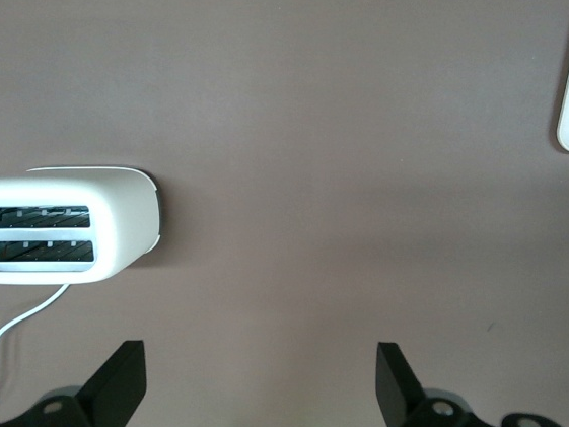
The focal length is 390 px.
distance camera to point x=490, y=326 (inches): 25.4
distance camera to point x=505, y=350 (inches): 25.7
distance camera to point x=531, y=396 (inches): 26.3
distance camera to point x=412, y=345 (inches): 25.7
